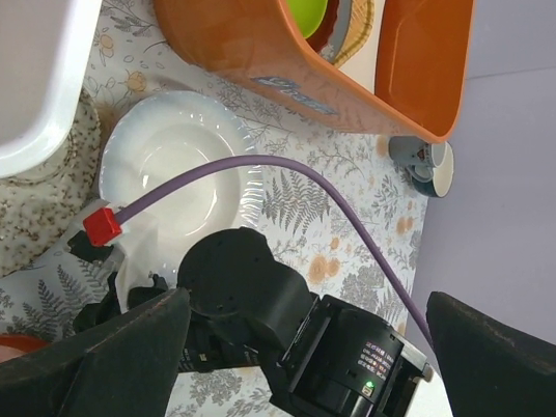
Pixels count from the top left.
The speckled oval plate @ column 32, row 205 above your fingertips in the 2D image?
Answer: Yes.
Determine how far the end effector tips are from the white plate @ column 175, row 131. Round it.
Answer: 12 in.
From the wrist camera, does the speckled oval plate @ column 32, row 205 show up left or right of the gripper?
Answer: Left.
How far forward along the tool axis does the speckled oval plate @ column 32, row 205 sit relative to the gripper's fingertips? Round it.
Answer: 6 in.
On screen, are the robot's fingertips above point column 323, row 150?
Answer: No.
